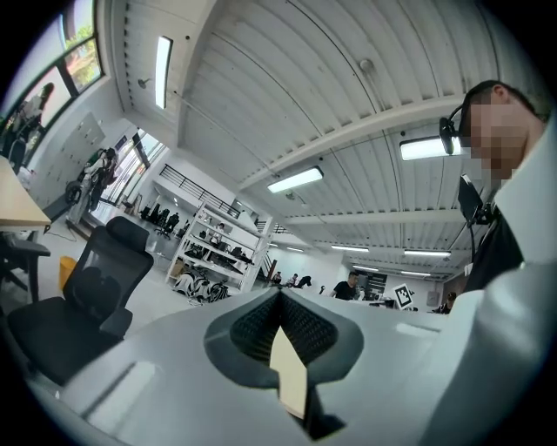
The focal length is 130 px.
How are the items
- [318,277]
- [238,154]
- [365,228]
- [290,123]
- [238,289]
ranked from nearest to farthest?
[290,123] < [238,154] < [365,228] < [238,289] < [318,277]

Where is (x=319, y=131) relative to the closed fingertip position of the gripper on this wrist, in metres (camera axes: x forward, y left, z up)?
(1.352, -0.540, 1.245)

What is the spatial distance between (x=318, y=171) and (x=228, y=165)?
2287mm

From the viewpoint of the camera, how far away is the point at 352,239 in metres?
4.150

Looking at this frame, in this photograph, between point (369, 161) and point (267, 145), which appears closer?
point (369, 161)

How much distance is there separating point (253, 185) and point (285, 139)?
177.4 cm

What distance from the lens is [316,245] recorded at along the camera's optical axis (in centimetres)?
544.1

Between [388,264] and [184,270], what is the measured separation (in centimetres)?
688.7

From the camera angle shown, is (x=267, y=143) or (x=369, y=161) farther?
(x=267, y=143)

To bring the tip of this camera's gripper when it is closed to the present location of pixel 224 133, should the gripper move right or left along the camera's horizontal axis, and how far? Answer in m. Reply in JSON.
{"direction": "left", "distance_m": 0.969}

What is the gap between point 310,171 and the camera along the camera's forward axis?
1713 millimetres

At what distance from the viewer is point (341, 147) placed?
1.554m

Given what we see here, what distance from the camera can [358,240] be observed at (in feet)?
13.154

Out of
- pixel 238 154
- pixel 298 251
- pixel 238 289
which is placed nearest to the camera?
pixel 238 154

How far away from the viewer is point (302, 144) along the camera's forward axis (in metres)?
1.756

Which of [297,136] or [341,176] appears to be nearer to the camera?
[297,136]

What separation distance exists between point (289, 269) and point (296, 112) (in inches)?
252.77

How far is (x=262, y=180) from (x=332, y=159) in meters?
1.723

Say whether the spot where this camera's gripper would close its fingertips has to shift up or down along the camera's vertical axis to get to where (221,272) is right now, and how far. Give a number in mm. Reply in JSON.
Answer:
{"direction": "down", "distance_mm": 1091}

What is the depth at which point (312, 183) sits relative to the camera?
248.8cm

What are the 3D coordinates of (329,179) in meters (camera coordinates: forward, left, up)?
(2.223, -0.936, 0.775)

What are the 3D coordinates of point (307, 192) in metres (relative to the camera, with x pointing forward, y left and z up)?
(2.816, -0.661, 0.675)

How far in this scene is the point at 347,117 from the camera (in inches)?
45.26

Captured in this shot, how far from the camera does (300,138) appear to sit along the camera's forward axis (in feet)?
5.527

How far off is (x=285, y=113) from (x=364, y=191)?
5.937 feet

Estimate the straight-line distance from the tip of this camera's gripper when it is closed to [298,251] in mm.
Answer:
6780

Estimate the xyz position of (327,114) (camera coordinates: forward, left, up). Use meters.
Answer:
(1.220, -0.583, 1.263)
